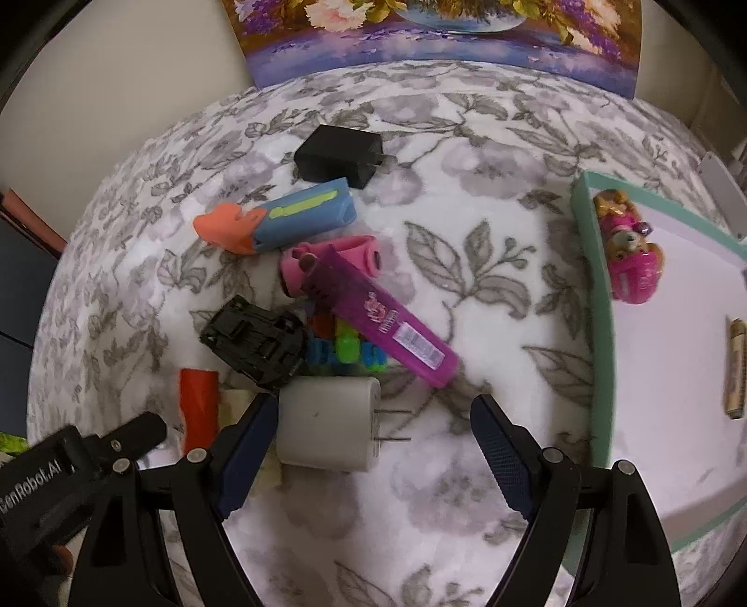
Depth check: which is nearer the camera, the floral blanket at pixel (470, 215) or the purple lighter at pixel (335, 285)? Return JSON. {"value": "purple lighter"}
